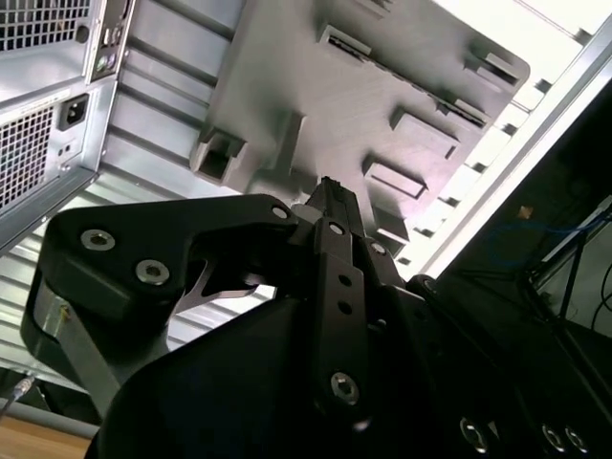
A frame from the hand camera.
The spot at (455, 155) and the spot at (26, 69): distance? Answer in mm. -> About 306mm
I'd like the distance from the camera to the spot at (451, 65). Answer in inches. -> About 11.5in
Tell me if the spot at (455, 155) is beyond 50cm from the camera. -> Nope
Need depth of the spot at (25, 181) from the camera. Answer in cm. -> About 26.9cm
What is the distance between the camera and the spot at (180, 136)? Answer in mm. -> About 337mm
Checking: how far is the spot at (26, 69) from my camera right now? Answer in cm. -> About 19.3cm
